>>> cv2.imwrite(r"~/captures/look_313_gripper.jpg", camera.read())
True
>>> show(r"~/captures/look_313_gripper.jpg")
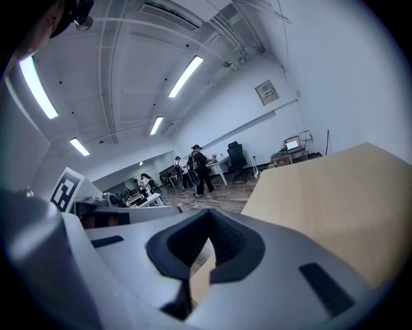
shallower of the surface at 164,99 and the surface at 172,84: surface at 172,84
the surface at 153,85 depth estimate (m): 2.04
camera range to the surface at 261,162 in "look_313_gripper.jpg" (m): 2.91
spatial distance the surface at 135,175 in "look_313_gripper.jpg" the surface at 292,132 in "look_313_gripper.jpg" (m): 7.16
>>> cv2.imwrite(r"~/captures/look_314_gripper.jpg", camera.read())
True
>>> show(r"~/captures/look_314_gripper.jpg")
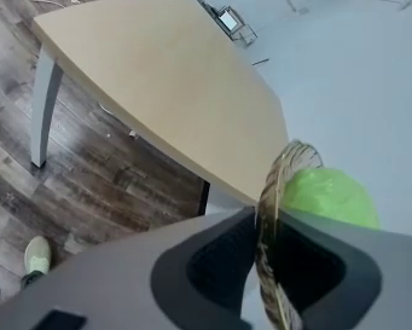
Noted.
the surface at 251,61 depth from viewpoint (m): 2.20
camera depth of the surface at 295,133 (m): 0.99
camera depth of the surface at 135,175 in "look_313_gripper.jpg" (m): 4.90
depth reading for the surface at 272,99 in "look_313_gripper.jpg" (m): 1.96
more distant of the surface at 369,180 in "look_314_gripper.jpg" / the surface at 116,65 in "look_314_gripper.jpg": surface at 369,180 in "look_314_gripper.jpg"
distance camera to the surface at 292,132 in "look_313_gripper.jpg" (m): 1.98
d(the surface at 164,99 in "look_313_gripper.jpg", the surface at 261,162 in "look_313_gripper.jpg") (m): 3.61
